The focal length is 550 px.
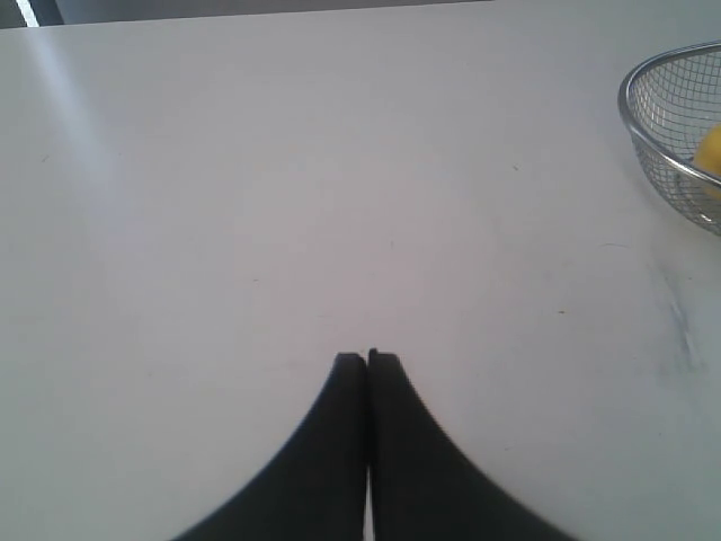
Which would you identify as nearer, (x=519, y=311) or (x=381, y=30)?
(x=519, y=311)

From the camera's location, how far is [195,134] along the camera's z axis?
0.46 metres

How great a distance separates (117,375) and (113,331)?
3.1cm

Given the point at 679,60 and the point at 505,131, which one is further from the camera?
the point at 505,131

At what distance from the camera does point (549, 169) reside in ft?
1.32

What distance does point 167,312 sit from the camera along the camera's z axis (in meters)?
0.31

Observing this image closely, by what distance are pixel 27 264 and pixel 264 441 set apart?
0.668 feet

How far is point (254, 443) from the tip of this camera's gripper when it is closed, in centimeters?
14.8

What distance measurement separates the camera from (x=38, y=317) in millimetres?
312

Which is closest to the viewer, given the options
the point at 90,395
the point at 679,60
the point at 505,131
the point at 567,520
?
the point at 567,520

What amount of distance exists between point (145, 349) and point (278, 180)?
16.2 centimetres

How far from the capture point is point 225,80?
537 mm

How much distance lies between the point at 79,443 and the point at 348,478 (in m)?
0.23

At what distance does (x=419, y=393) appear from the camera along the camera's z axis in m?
0.26

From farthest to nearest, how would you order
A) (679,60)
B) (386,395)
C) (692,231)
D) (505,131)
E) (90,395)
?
1. (505,131)
2. (679,60)
3. (692,231)
4. (90,395)
5. (386,395)

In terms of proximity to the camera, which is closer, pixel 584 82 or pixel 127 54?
pixel 584 82

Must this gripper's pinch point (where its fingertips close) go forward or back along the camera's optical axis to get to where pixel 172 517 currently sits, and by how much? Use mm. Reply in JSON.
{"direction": "forward", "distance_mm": 106}

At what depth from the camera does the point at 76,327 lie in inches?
12.01

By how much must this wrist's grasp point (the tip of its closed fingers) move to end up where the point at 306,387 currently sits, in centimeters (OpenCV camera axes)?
(-2.7, 3.7, 15.0)

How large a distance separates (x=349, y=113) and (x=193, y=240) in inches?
7.61

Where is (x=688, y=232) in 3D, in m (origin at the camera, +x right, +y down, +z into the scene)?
(0.202, -0.008, 0.344)

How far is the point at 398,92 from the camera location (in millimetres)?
504

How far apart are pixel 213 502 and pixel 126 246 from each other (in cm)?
18.7

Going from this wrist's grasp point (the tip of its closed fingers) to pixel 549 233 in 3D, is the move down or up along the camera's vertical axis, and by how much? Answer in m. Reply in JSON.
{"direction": "up", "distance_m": 0.039}

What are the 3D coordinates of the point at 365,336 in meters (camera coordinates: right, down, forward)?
(0.003, 0.048, 0.292)

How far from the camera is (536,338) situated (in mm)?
287

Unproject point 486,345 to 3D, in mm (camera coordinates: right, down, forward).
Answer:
(65, 51, 284)
